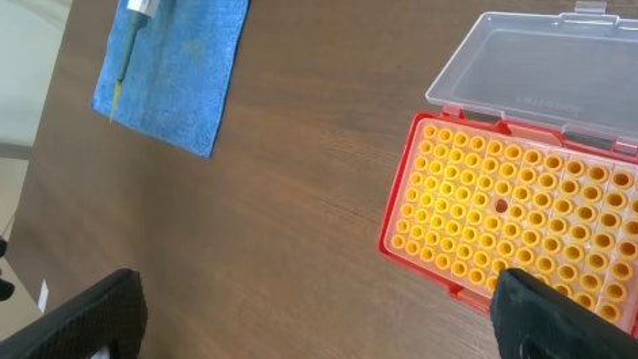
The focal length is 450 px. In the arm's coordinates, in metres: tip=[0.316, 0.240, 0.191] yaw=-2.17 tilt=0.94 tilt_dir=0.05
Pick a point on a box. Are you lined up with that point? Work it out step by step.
Box: pixel (523, 224)
Going straight down, the gripper lands at: (519, 266)
Offset right in the picture ≈ 0.002 m
Offset up in the picture ≈ 0.020 m
Picture right, in the arm's axes = (cos(yaw), sin(yaw)) = (cos(-2.17), sin(-2.17)) = (-0.564, -0.826)
Picture up, in the arm's axes = (-sin(yaw), cos(yaw)) = (0.826, -0.564)
Move = offset right · picture right + offset up · picture up = 0.002 · (-0.564, -0.826) + 0.020 · (0.826, -0.564) = (0.015, -0.013) m
Goal = tip + move = (0.316, 0.240) + (0.015, -0.013) = (0.331, 0.227) m
Length of the move = √(0.015² + (-0.013)²) = 0.01985 m
Lined up (within 0.02 m)? 0.01985 < 0.02, so yes
